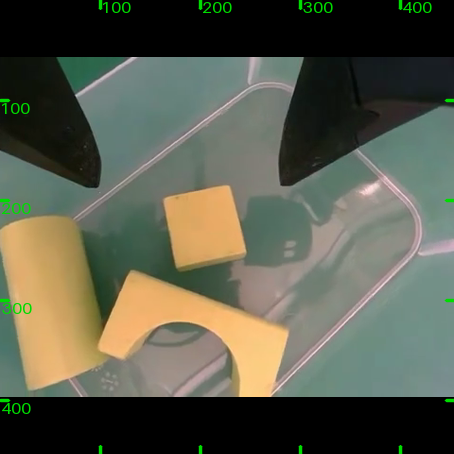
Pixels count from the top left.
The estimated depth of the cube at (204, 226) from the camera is 129 mm.
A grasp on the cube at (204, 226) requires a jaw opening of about 30 mm.
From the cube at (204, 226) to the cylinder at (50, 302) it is 63 mm.
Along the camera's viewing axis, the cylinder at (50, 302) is 107 mm out.
